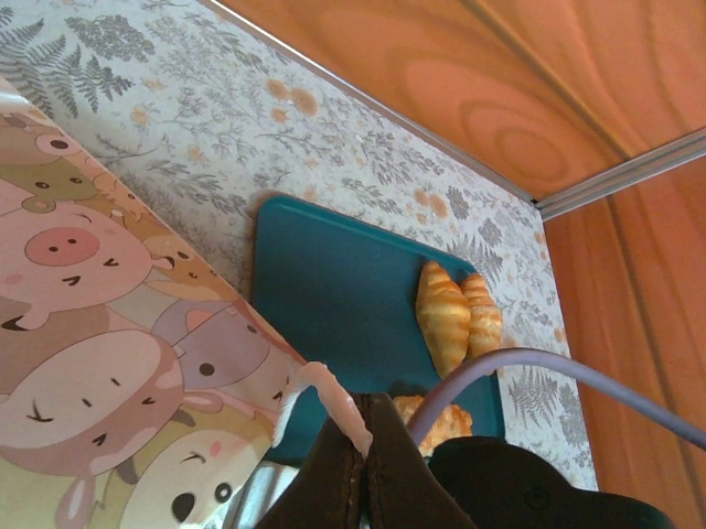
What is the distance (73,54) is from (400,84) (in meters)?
0.445

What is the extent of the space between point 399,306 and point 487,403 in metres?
0.190

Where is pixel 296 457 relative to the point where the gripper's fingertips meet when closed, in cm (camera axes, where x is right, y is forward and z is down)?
(-5.3, 28.8, 14.1)

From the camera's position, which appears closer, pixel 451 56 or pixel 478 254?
pixel 451 56

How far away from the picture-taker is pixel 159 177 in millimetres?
392

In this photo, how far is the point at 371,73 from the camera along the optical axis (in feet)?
2.128

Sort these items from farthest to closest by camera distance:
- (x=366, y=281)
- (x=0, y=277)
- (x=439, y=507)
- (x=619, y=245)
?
(x=619, y=245) → (x=366, y=281) → (x=0, y=277) → (x=439, y=507)

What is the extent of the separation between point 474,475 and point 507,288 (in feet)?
2.127

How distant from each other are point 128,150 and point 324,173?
0.741ft

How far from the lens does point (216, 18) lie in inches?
19.78

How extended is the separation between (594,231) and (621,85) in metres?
0.309

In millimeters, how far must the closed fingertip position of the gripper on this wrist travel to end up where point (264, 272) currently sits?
344

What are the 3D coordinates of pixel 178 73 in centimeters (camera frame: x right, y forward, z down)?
(-18.2, 44.3, -19.7)

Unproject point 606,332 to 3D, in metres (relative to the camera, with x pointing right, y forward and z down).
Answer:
(0.479, 0.810, 0.131)

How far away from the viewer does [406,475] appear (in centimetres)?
5.9

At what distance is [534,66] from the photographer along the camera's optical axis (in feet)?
2.127

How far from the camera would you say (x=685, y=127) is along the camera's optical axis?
75.2cm

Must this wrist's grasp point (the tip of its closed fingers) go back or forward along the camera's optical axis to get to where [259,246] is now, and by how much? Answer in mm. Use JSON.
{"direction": "forward", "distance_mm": 336}

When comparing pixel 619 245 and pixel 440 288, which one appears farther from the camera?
pixel 619 245

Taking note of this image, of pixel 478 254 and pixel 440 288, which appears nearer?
pixel 440 288

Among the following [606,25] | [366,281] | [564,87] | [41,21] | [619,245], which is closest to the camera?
[41,21]

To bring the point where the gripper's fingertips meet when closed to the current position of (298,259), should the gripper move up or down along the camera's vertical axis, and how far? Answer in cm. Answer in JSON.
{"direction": "up", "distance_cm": 3.7}

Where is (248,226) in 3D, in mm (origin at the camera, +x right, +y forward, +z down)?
(-106, 437, -38)

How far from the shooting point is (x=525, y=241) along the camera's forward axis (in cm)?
83.4

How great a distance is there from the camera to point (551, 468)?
0.385ft

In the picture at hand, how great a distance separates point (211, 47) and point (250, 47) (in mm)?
58

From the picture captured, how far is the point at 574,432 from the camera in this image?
28.30 inches
